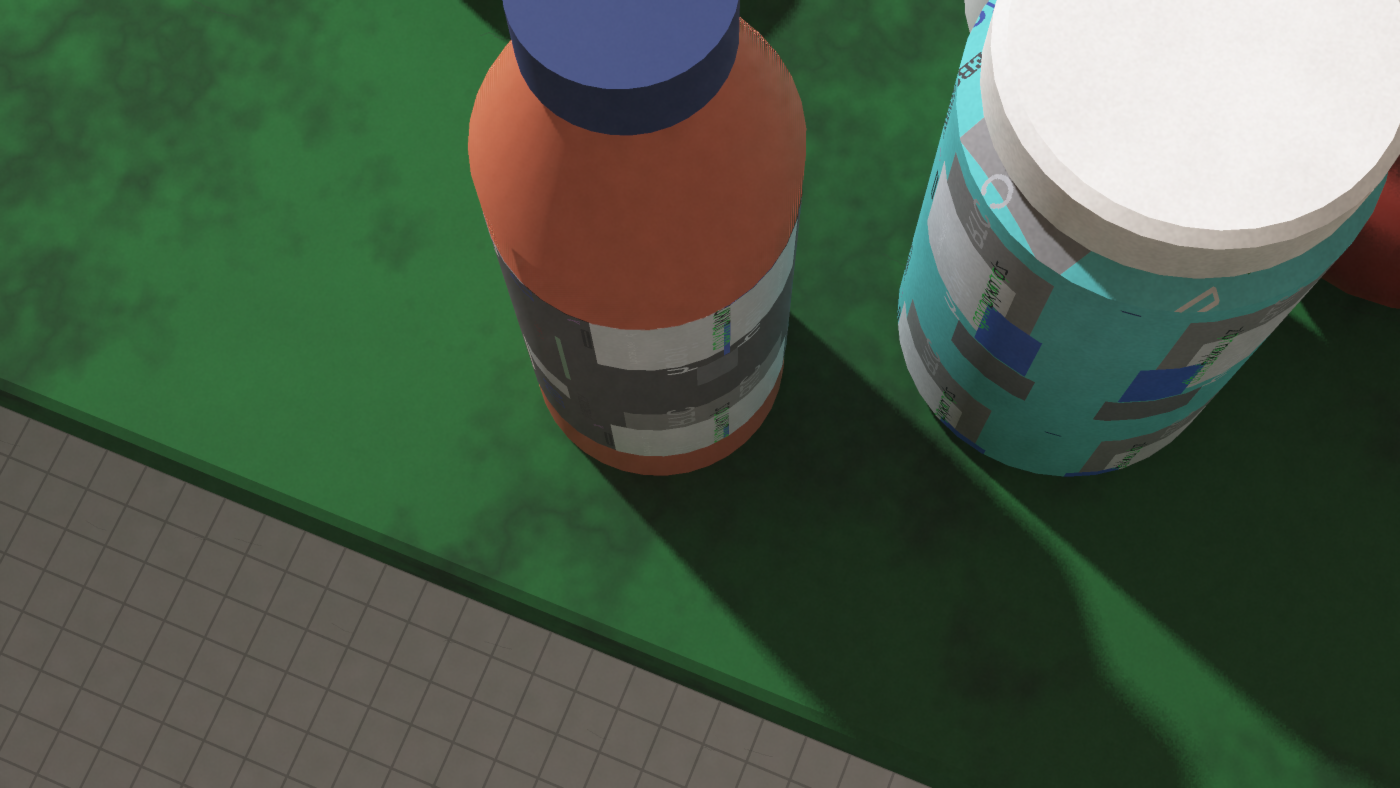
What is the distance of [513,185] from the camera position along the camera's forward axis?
0.825 ft

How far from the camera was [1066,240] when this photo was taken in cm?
25.8

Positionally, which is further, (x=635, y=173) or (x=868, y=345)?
(x=868, y=345)

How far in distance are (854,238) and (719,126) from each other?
13.4 cm

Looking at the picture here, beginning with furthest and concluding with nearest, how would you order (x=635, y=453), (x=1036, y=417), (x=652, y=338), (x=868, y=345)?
(x=868, y=345) → (x=635, y=453) → (x=1036, y=417) → (x=652, y=338)

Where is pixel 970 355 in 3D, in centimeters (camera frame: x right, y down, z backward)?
(4.8, -0.7, -31.2)

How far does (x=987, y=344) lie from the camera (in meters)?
0.30

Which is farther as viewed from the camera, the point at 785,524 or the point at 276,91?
the point at 276,91

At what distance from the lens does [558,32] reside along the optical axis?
220mm

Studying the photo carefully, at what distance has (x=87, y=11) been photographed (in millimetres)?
388

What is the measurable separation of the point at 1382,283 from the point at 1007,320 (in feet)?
0.29

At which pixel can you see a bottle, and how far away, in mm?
(644, 219), 245 mm

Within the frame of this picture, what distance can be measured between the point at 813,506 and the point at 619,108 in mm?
147

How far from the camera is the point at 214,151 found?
377 millimetres

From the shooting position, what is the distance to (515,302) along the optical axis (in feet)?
0.97

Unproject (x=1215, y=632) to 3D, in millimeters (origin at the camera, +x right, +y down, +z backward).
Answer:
(100, 46, -344)

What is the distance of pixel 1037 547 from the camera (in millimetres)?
350

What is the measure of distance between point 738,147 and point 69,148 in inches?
7.64
